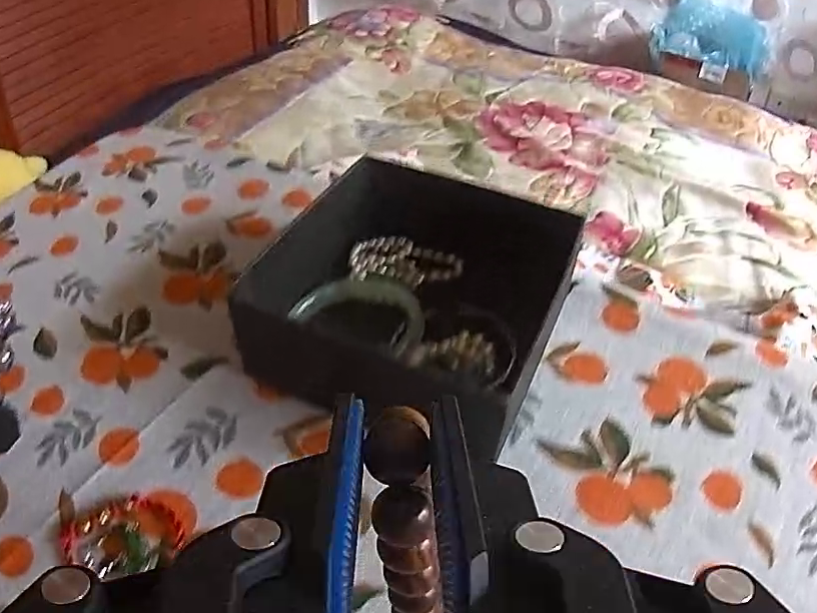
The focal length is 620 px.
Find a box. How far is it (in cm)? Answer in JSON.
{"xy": [360, 361], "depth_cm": 23.8}
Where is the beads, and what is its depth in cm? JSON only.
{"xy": [399, 452], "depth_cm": 11.3}
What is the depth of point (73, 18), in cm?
88.7
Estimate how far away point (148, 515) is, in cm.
23.0
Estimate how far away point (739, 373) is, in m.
0.289
